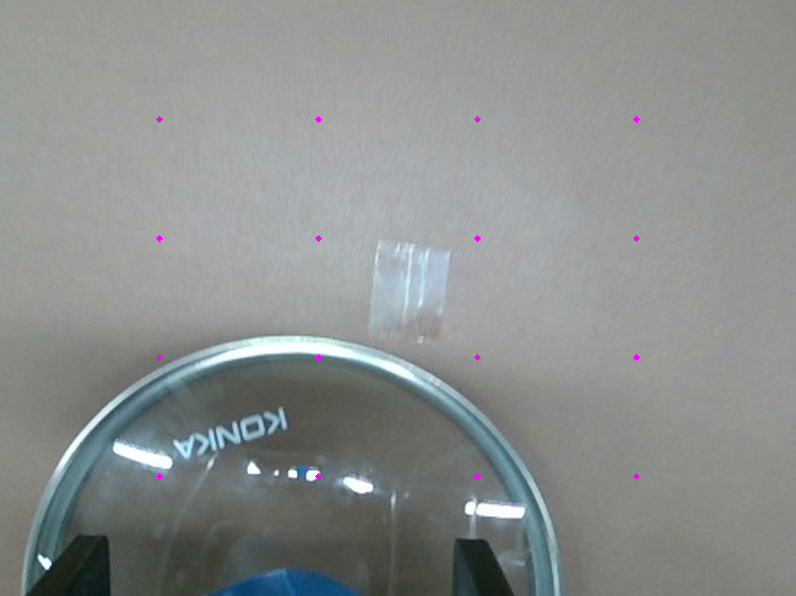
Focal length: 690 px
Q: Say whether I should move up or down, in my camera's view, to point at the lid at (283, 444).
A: up
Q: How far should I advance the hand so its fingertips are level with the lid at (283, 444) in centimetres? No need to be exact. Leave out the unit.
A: 6
